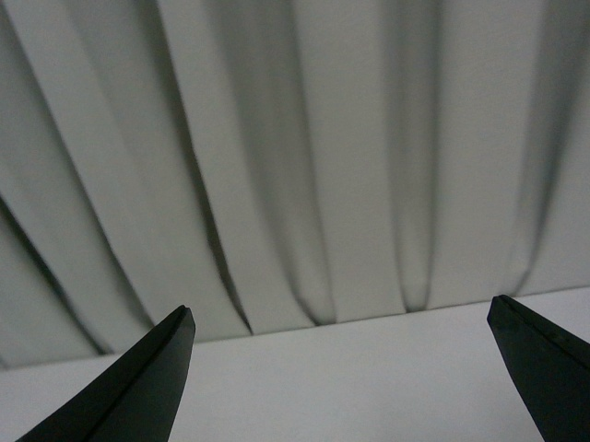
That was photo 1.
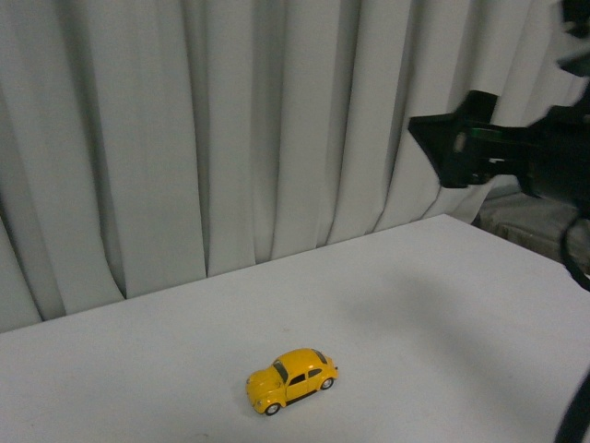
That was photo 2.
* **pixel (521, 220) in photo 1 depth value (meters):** 0.43
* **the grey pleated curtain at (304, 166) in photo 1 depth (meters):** 0.39
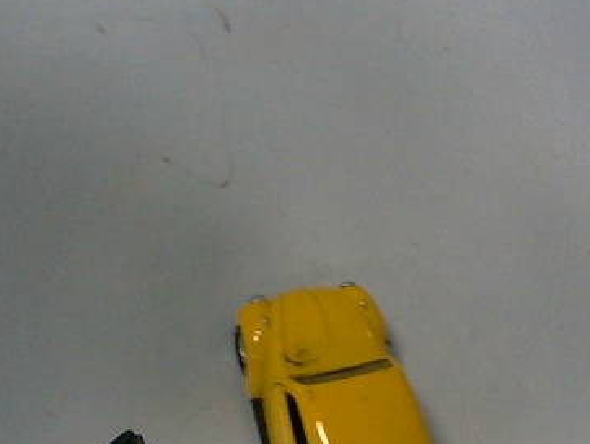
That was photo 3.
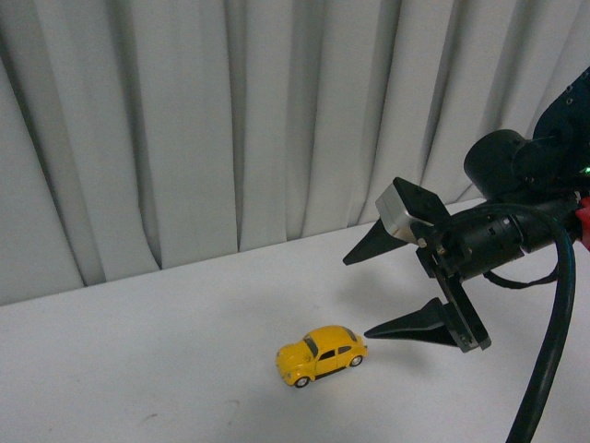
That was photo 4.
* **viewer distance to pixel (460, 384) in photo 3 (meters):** 0.23
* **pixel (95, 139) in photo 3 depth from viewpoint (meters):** 0.25
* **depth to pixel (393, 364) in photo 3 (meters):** 0.19
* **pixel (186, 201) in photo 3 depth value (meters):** 0.25
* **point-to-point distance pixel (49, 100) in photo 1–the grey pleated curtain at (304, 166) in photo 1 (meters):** 0.24
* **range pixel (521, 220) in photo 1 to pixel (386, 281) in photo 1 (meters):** 0.17
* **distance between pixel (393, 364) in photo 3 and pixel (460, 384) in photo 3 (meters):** 0.06
